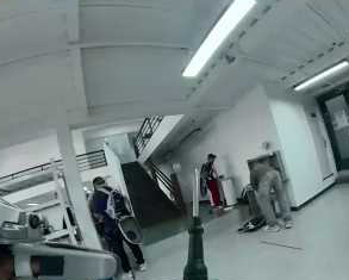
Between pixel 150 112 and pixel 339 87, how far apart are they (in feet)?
15.991

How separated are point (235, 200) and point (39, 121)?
4416 millimetres

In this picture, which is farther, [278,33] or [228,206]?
[228,206]

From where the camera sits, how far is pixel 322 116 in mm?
4322

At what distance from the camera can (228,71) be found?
123.78 inches

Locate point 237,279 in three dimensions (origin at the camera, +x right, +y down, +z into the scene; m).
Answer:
(0.650, 1.429, 1.420)

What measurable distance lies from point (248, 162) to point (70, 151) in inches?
140.11

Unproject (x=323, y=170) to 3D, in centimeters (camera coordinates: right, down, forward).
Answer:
(371.4, 55.9, 361.4)

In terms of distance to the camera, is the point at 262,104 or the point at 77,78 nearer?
the point at 77,78

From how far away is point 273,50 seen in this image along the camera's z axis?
109.73 inches

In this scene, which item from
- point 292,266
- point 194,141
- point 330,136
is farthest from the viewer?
point 194,141

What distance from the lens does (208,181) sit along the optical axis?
14.815 feet

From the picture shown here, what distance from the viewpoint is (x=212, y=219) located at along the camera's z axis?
3.263m

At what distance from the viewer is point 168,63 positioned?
2647 mm

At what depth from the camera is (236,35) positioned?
2.341 m

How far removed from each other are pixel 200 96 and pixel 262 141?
160.2 centimetres

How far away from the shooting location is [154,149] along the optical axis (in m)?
6.331

